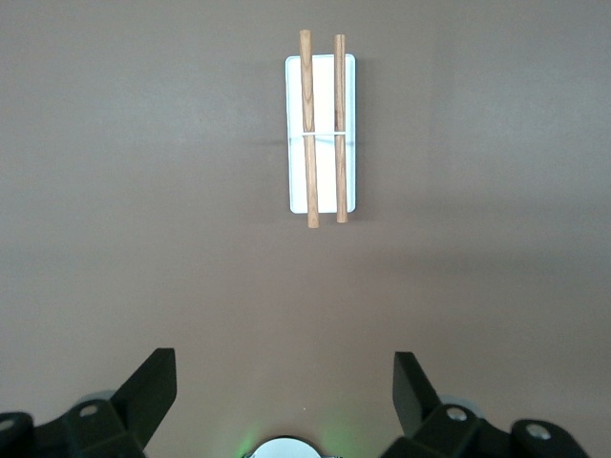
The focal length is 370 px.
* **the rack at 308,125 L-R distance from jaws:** right by 1.0cm
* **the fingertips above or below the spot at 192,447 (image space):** above
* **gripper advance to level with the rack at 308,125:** 30.6cm
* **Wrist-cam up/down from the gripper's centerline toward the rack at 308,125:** up
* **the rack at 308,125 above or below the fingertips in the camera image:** above
